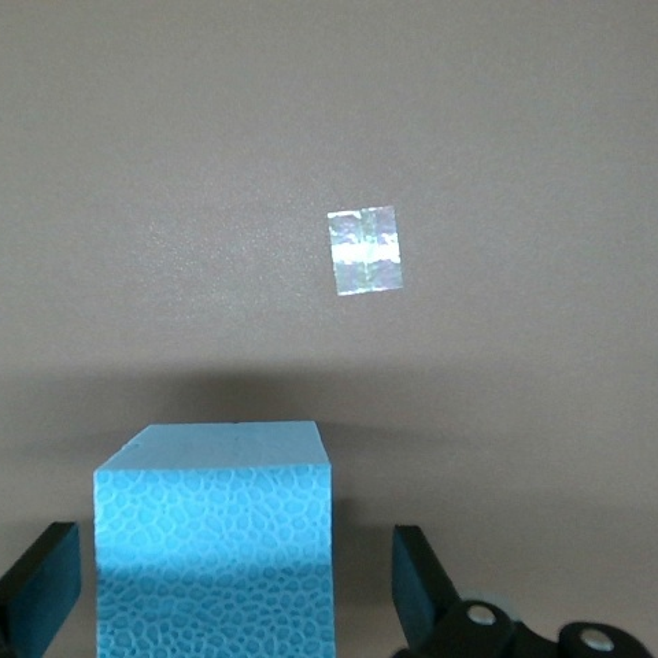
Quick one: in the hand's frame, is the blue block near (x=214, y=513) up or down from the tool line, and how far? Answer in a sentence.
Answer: To line the gripper up with the blue block near (x=214, y=513) in its own frame, it must move 2.1 centimeters up.
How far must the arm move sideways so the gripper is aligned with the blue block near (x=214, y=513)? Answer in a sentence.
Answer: The left/right gap between the gripper fingers and the blue block near (x=214, y=513) measures 0.4 centimeters to the left.
